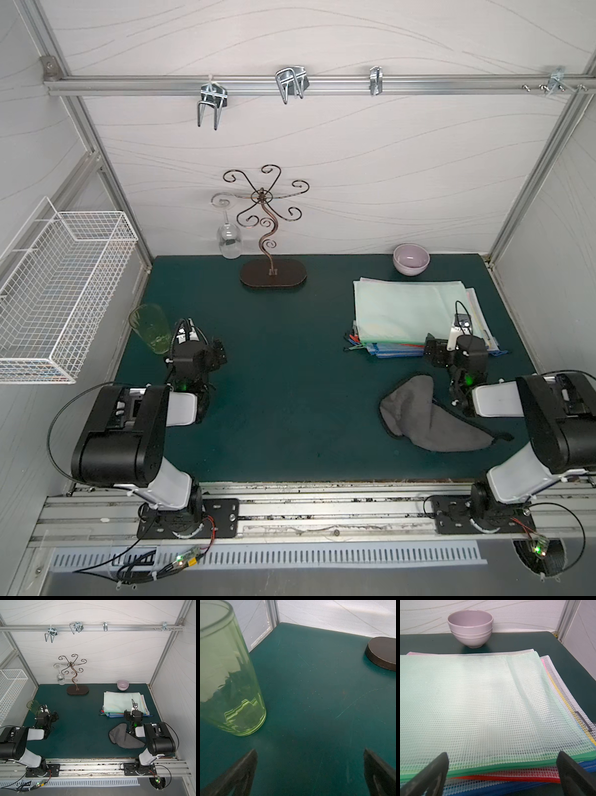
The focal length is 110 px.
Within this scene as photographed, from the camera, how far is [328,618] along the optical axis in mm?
361

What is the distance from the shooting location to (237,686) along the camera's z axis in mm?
120

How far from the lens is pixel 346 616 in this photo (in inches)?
13.19

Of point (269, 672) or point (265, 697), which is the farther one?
point (269, 672)

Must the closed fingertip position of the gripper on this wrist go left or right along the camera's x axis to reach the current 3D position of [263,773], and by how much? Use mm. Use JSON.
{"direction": "left", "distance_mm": 54}

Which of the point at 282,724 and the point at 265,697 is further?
the point at 265,697

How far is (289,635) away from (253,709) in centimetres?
28.7

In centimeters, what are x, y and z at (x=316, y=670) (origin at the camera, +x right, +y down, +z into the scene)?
(4.4, -5.9, 24.8)

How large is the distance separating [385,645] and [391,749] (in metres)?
0.26

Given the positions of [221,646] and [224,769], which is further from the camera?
[224,769]

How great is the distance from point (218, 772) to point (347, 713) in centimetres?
19.5

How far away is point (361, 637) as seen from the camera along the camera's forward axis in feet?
1.09

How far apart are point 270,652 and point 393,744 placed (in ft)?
1.03

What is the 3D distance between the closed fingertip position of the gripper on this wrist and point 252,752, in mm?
50

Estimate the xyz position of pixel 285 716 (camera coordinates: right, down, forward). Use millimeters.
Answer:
(-19, 28, 187)

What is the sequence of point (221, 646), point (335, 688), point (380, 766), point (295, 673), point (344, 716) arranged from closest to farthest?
point (380, 766) < point (221, 646) < point (344, 716) < point (335, 688) < point (295, 673)

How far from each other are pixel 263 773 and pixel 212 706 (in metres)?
0.09

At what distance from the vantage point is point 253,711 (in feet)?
0.50

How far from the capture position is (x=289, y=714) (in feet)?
0.62

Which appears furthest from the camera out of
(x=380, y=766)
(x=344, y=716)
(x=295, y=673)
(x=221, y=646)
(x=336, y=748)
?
(x=295, y=673)

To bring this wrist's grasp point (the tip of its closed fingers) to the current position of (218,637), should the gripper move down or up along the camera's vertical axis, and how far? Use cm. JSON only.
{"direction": "up", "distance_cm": 9.1}

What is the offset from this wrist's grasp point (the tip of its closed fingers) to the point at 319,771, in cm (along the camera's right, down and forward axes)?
(1.5, 3.8, 4.2)

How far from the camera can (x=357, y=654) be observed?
0.911 feet

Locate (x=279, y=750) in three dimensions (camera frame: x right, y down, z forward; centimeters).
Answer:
(-2.5, 6.7, 15.8)

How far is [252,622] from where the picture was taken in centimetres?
37.4

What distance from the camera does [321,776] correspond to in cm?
13.5
